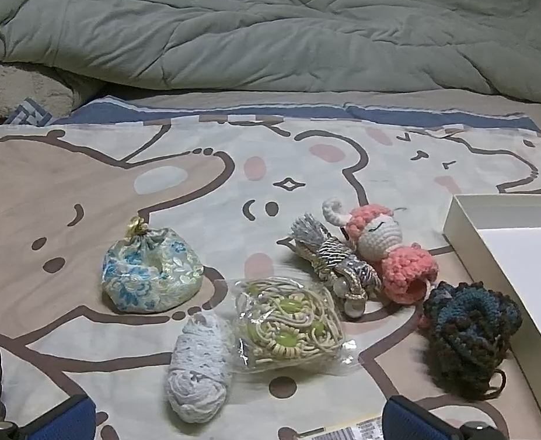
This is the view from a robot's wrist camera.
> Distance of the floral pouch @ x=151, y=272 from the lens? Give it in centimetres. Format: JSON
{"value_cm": 36.9}
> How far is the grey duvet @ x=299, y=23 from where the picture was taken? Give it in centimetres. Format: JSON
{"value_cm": 82.1}
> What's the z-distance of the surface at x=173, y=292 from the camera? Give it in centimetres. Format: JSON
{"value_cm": 36.8}
